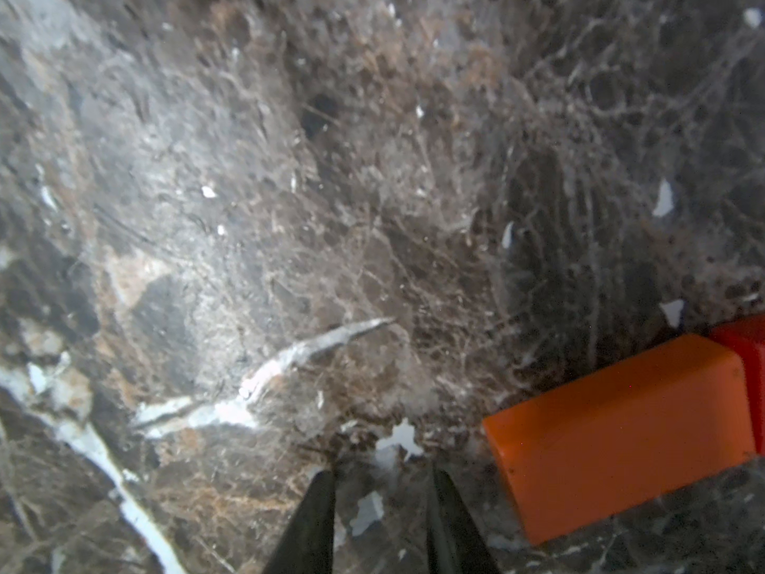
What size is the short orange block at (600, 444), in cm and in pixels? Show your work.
Real size ≈ 6.1 cm
Edges: (506, 483), (745, 385)
Size in pixels = √((745 − 506)² + (483 − 385)²) = 258 px
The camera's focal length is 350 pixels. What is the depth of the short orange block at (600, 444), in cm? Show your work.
Distance from the camera = focal length × real size ÷ size in pixels = 350 × 6.1 ÷ 258 = 8.3 cm
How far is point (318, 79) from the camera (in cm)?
8.0
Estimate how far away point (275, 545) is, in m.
0.105
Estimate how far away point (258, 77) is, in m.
0.079
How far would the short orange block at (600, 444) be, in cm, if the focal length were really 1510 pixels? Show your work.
Distance from the camera = focal length × real size ÷ size in pixels = 1510 × 6.1 ÷ 258 = 35.7 cm
